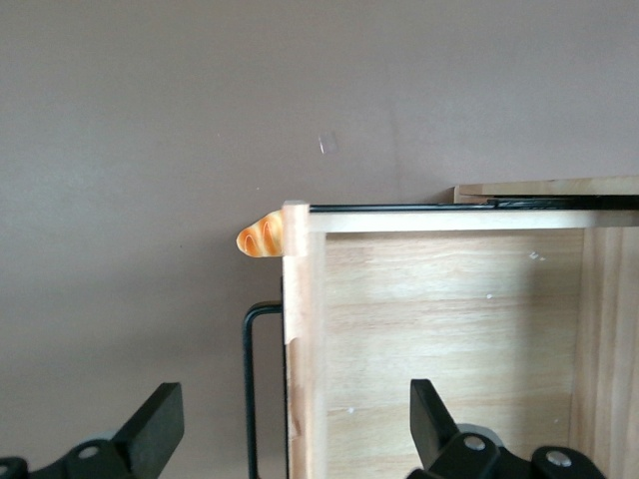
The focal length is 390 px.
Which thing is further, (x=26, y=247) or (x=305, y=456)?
(x=26, y=247)

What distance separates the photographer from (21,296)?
53.3 centimetres

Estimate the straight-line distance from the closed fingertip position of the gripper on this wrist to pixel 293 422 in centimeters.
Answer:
13.7

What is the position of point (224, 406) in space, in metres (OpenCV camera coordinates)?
(-0.148, 0.243, 0.581)

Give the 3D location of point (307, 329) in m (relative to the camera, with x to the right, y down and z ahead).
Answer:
(-0.010, 0.057, 0.259)

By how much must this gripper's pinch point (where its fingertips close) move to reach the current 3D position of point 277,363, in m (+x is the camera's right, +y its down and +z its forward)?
(-0.056, 0.125, 0.416)

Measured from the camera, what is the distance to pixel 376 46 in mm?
534

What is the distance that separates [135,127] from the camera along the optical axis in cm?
51.8

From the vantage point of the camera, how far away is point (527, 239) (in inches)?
14.28

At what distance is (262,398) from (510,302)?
389 mm

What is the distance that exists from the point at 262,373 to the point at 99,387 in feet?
0.774

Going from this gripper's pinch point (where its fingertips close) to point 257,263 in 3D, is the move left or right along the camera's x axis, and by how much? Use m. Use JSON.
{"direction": "left", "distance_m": 0.082}

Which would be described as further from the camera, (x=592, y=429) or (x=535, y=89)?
(x=535, y=89)

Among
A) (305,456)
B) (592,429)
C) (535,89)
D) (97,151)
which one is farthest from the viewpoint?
(535,89)

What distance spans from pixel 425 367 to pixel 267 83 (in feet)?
1.350

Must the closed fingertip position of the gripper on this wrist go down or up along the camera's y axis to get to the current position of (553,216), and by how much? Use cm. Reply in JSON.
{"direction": "up", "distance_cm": 7.6}

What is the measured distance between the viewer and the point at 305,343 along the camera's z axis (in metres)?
0.260

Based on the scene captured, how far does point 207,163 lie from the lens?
533 mm

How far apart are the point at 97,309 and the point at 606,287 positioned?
0.602 meters

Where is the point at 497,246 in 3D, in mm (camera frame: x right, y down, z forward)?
(164, 2, 361)

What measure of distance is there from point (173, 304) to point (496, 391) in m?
0.428

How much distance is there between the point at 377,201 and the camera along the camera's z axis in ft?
1.846

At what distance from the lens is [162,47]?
19.99 inches

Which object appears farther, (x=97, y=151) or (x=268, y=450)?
(x=268, y=450)

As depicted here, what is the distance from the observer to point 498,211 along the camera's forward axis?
30.5 centimetres

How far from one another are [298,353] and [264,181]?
1.089 ft

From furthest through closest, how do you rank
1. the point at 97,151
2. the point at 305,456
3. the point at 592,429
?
the point at 97,151 > the point at 592,429 > the point at 305,456
